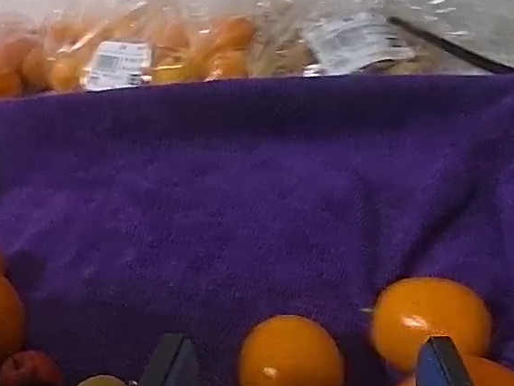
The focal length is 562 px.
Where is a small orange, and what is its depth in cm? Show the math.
Position in the image: (290, 367)
Edge pixels: (243, 342), (343, 385)
Size in the image = sqrt((343 - 243)^2 + (385 - 342)^2) = 109 px
Actual size: about 3.2 cm
Distance from the camera = focal length * actual size / size in the image = 562 * 3.2 / 109 = 16.5 cm
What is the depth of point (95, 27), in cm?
38.2
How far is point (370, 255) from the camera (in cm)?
21.7
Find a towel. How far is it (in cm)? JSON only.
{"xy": [258, 179], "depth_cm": 26.5}
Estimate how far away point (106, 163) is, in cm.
29.4
